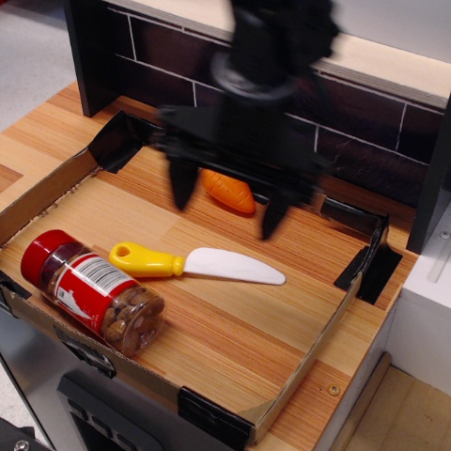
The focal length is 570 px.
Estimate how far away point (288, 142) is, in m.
0.32
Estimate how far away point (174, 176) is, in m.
0.34
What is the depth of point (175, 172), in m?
0.33
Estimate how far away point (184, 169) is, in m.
0.33
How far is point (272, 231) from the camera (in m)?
0.35
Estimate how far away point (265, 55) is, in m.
0.26
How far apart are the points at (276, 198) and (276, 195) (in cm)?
0.2
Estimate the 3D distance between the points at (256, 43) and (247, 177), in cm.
9.4
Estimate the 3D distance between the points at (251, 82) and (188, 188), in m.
0.10
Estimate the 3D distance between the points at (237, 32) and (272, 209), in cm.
10.8
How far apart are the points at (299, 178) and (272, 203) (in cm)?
2.1
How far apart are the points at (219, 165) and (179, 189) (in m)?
0.03
